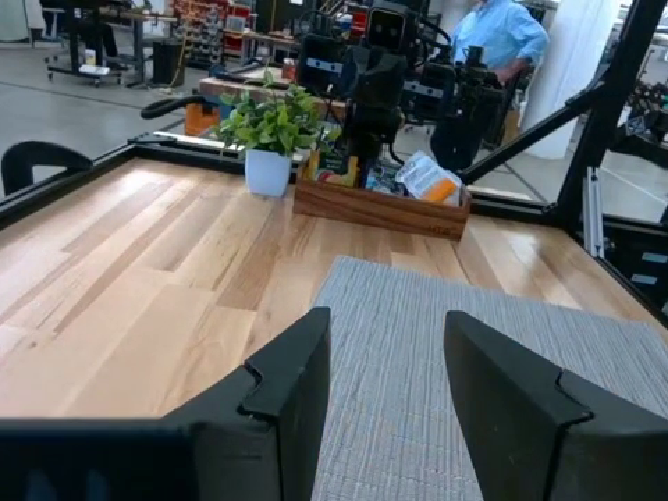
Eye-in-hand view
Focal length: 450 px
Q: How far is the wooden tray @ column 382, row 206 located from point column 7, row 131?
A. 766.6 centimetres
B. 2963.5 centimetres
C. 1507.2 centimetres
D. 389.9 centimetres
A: D. 389.9 centimetres
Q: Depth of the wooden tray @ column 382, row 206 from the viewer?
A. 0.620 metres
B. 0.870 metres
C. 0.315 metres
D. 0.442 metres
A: A. 0.620 metres
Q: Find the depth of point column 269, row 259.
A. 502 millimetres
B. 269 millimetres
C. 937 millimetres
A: A. 502 millimetres
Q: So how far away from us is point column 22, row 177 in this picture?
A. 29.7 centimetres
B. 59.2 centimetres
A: B. 59.2 centimetres
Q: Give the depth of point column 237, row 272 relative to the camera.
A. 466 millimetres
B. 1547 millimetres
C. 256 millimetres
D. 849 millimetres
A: A. 466 millimetres
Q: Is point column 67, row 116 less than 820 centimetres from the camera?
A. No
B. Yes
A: B. Yes
